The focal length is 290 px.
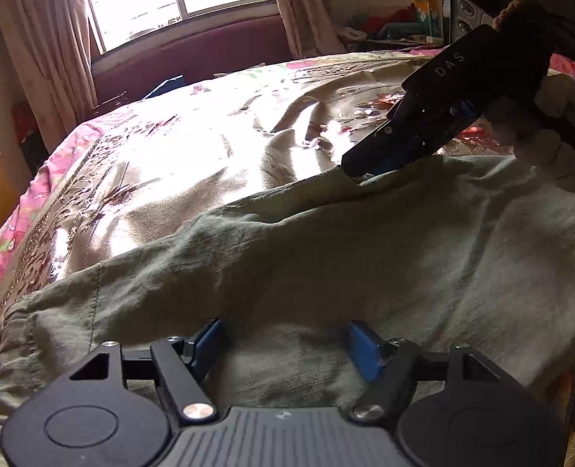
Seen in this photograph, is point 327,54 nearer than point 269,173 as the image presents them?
No

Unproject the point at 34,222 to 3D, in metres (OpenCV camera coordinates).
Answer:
(-0.432, -0.032, 0.354)

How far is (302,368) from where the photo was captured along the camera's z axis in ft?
0.409

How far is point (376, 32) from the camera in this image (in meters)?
1.505

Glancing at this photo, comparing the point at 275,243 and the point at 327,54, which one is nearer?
the point at 275,243

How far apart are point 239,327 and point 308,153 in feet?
0.747

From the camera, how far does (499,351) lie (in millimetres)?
115

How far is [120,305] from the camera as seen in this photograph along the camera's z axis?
0.476 ft

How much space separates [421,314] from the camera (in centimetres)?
13.9

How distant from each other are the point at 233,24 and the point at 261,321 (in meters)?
2.117

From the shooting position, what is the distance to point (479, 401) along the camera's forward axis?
0.169 ft

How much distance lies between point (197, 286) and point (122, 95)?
6.152 feet

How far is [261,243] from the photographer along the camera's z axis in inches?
6.30

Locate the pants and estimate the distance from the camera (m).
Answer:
[319,252], 0.165 m

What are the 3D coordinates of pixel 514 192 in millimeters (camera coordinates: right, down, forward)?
(185, -38, 182)

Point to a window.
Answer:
(171, 7)

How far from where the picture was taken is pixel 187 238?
0.556 feet

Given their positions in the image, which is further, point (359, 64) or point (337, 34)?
point (337, 34)

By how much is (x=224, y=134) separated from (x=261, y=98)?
194 millimetres
